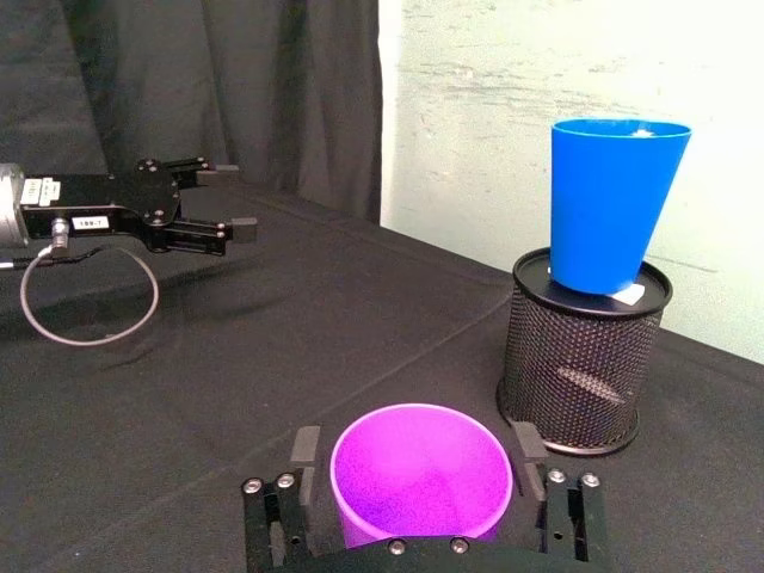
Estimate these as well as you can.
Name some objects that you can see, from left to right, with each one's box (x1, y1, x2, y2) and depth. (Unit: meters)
- black mesh basket: [498, 249, 671, 455], 0.247 m
- blue cup: [550, 118, 691, 295], 0.211 m

